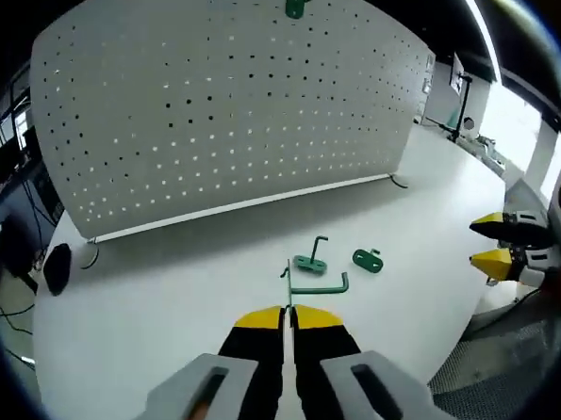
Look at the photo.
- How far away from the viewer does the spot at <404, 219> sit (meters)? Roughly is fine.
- 0.34 m
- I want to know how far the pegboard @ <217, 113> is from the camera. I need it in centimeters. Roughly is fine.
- 22 cm
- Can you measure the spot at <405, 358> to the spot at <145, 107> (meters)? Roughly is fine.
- 0.42 m
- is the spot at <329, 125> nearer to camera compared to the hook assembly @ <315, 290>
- no
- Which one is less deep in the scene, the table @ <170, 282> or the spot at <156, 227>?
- the table @ <170, 282>
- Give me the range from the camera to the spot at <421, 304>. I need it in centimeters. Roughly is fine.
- 20 cm
